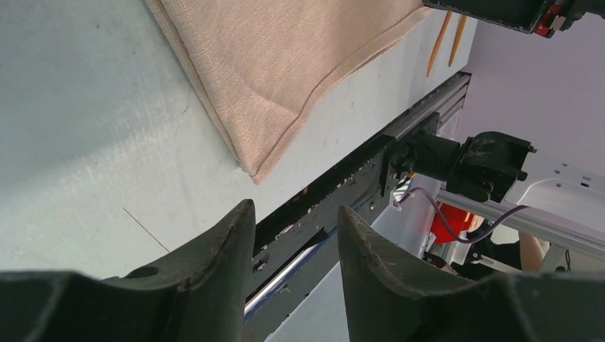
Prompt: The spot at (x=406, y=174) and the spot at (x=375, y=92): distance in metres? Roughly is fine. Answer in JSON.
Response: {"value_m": 0.20}

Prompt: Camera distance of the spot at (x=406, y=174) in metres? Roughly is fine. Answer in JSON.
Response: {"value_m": 0.52}

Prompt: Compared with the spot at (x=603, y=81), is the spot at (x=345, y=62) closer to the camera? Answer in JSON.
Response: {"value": true}

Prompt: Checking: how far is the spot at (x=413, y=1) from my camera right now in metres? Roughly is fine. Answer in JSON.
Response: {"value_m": 0.27}

